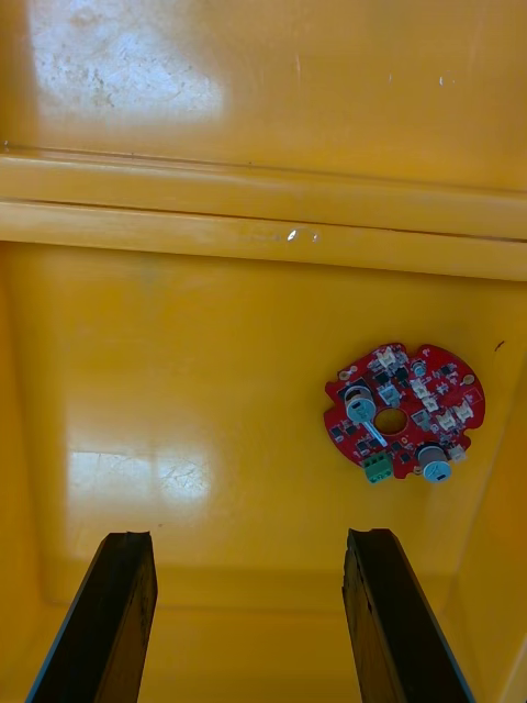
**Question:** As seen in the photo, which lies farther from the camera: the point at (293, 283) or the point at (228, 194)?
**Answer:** The point at (293, 283)

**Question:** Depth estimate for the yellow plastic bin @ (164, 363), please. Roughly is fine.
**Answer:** 251 millimeters

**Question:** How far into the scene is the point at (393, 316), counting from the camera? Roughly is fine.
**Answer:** 243 millimeters

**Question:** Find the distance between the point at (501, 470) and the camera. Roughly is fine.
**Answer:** 273 millimeters

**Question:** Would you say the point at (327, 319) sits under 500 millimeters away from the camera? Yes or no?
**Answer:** Yes

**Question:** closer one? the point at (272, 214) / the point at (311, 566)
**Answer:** The point at (272, 214)

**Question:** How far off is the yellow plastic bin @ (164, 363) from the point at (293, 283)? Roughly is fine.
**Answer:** 87 millimeters

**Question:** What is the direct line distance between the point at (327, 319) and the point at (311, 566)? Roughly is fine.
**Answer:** 186 millimeters

